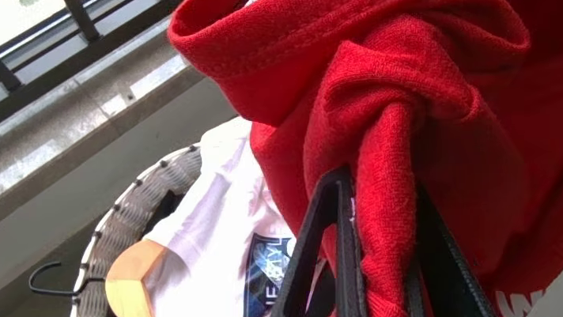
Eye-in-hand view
From the camera, how far is the laundry basket at (120, 228)? Answer in cm.
about 66.0 cm
What's the additional depth of pixel (42, 314) compared with pixel (375, 22)? Answer in cm.
about 82.6 cm
Tell me the distance between pixel (157, 167) and the laundry basket at (120, 228). Answer in cm.
about 9.0 cm
Camera-to-pixel (184, 109) range? Answer in cm.
about 88.8 cm
pixel (157, 167) or pixel (99, 175) nearer to camera
pixel (157, 167)
Which is farther out, pixel (174, 166) or pixel (86, 175)?
pixel (86, 175)
